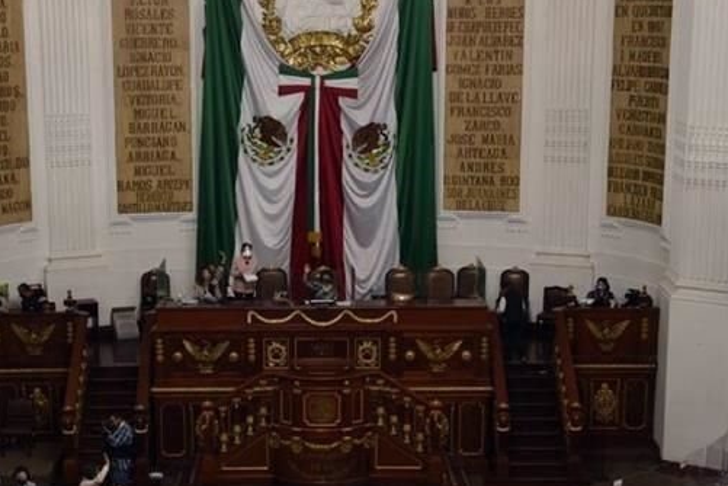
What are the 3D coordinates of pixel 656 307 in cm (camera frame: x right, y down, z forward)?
(440, 98, 2090)

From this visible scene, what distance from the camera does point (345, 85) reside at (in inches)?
911

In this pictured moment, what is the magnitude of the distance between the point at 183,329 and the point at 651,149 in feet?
25.1

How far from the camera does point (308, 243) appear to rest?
23.0 metres

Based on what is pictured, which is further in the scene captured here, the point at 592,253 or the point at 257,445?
the point at 592,253

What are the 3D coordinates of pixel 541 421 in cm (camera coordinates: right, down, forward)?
(261, 262, 2027)

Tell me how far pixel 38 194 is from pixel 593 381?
9353mm

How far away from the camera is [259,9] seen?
907 inches

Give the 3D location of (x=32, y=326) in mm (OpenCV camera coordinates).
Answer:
(-5036, 1268, 20777)

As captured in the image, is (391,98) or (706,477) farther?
(391,98)

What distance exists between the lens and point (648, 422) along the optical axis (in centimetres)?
2106

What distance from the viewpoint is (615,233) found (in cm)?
2237

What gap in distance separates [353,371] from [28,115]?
6.95m

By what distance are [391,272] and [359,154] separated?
2848 millimetres

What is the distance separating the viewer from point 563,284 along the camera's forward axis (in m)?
22.9

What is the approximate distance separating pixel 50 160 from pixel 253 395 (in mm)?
5692

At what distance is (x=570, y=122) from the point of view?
893 inches

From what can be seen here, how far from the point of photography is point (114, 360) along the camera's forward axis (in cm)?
2134

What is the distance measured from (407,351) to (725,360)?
15.0 ft

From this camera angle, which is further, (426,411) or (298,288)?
(298,288)

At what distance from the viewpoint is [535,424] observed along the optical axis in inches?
796
